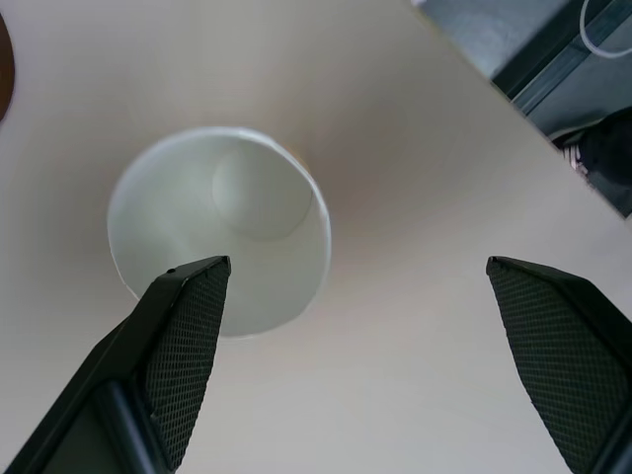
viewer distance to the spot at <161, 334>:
63 millimetres
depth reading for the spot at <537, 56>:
820 millimetres
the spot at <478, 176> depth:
218 millimetres
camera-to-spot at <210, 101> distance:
202 millimetres
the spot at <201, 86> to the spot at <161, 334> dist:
170 millimetres
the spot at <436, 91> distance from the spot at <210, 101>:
118 millimetres
